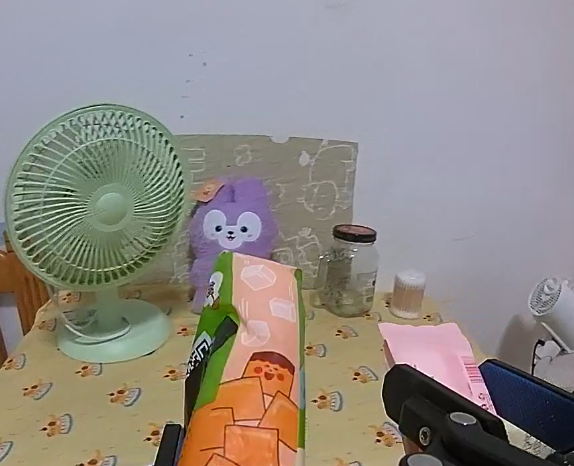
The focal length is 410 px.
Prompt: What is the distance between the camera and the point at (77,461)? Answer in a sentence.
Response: In this image, the depth of the point at (77,461) is roughly 0.298 metres.

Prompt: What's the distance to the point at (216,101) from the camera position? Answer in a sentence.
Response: In this image, the depth of the point at (216,101) is roughly 0.661 metres.

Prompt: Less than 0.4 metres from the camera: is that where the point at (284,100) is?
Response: No.

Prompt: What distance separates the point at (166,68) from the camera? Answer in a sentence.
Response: The point at (166,68) sits 0.630 metres from the camera.

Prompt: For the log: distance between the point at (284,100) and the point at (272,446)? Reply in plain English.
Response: Straight-line distance, the point at (284,100) to the point at (272,446): 0.669 metres.

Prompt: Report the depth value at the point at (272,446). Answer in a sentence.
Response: Relative to the camera, the point at (272,446) sits at a depth of 0.066 metres.

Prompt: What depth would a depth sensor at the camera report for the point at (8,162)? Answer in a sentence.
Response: The distance between the lens and the point at (8,162) is 0.605 metres.

